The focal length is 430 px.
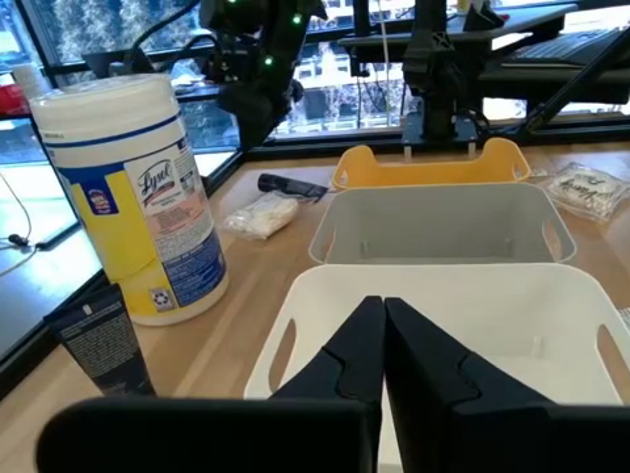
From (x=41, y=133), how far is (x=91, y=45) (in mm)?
3883

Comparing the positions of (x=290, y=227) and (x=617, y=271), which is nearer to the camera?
(x=617, y=271)

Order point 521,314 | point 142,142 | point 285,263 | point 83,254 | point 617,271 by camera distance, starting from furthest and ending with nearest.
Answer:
point 83,254 → point 285,263 → point 617,271 → point 142,142 → point 521,314

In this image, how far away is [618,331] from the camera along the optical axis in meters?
0.217

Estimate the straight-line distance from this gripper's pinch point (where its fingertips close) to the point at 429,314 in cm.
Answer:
20.1

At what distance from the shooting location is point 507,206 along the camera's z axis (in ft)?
1.268

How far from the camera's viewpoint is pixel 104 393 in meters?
0.305

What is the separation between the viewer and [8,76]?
7.949 feet

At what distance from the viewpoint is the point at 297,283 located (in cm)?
29.4

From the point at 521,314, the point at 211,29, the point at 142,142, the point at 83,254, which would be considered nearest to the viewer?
the point at 521,314

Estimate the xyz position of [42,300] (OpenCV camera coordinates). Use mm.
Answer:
(-313, 73, 504)

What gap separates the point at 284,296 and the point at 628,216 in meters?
0.395

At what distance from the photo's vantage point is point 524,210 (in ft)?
1.238

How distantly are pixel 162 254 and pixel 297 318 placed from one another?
0.154 meters

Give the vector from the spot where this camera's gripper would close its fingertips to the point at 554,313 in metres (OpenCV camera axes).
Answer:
(0.143, 0.031, 0.163)

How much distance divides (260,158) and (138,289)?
1.562 feet

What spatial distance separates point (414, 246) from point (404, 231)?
1.9cm

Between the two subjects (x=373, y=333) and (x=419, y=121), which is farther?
(x=419, y=121)

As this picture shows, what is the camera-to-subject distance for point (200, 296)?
411mm

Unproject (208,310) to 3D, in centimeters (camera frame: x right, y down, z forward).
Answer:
(-10.4, 7.3, 42.4)

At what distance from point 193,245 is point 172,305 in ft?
0.196

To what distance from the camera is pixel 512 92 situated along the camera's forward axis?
90.4cm

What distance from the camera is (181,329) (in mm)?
403

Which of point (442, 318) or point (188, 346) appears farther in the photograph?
point (188, 346)

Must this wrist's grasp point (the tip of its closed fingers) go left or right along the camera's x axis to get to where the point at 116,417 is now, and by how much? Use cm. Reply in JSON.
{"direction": "left", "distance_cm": 3.3}

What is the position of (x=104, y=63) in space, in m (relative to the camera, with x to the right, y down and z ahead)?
(-1.142, -0.939, 2.377)

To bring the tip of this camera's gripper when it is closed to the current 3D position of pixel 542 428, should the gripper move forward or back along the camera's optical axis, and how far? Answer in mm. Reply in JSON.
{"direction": "back", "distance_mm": 74}
